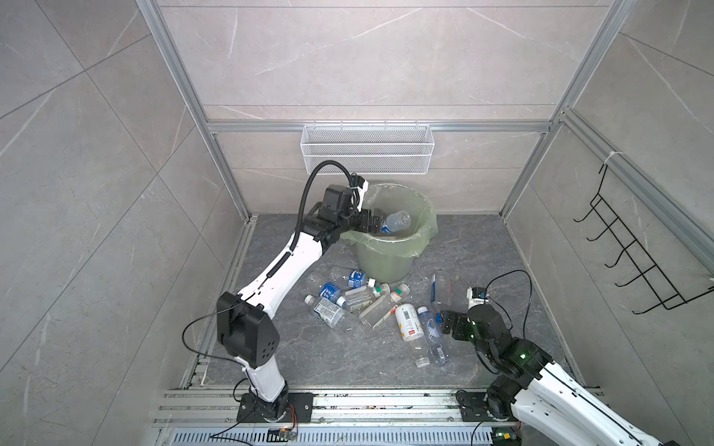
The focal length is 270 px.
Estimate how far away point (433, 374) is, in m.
0.81
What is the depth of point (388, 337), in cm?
88.1
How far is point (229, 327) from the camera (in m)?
0.47
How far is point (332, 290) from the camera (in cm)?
92.1
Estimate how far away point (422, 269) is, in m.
1.05
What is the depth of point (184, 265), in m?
0.85
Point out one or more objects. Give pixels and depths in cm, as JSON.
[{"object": "clear bottle green ring cap", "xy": [356, 300], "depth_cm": 90.2}]
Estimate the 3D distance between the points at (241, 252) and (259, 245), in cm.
8.2
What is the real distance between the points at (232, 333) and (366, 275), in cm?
55.4
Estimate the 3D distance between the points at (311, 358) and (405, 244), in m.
0.46
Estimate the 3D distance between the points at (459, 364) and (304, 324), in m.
0.51
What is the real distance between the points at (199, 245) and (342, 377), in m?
0.63
